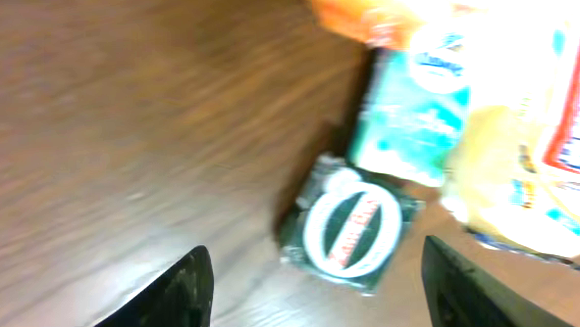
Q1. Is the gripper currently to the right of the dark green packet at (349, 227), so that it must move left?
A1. No

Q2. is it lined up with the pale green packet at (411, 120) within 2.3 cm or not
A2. No

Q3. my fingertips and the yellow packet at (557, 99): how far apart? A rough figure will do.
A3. 16 cm

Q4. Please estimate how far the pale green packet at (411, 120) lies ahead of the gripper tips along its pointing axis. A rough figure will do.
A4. 9 cm

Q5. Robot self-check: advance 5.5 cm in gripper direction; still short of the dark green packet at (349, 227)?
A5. Yes

